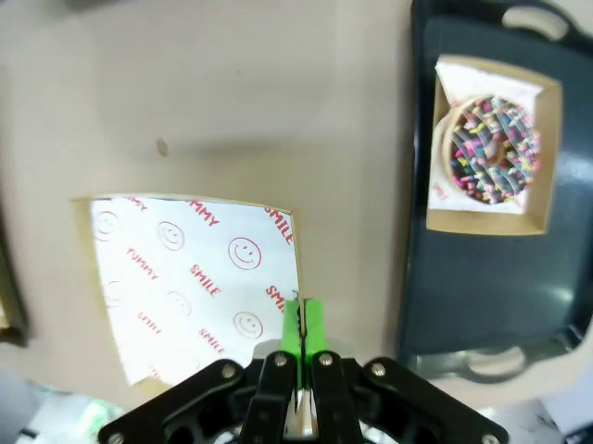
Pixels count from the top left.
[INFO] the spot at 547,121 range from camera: 24.3cm
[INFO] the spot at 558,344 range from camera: 33.4cm
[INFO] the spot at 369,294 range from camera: 32.5cm
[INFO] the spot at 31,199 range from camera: 30.6cm
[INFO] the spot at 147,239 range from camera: 14.3cm
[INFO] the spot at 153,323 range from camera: 16.0cm
